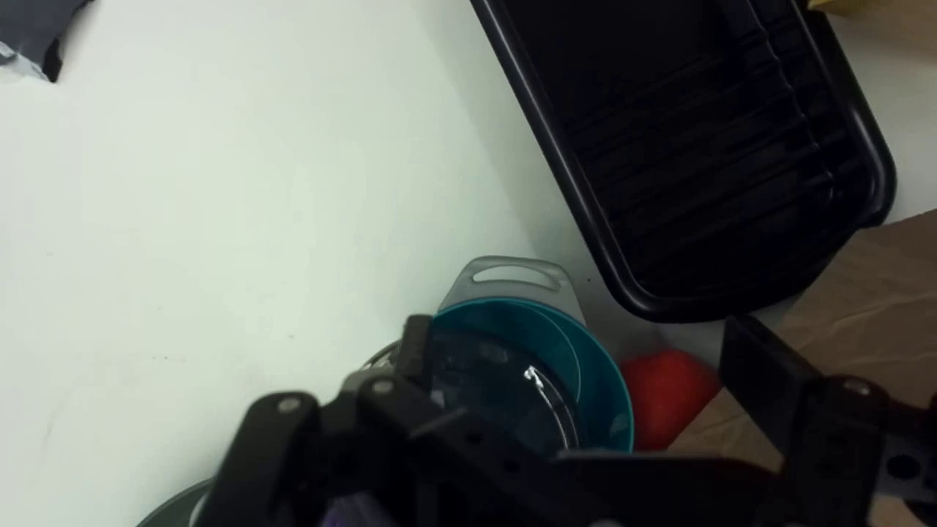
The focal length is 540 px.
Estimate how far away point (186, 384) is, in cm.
32.8
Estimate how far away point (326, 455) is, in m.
0.111
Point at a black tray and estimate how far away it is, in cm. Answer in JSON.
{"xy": [697, 112], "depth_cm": 29.5}
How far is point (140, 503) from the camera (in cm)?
33.5
